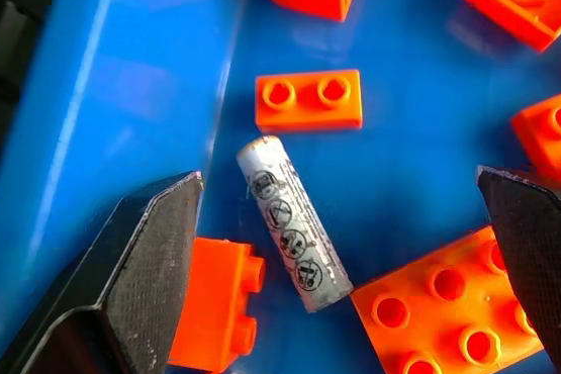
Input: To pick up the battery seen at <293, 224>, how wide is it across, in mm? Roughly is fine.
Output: 14
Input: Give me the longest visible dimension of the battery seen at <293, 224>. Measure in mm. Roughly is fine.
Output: 50
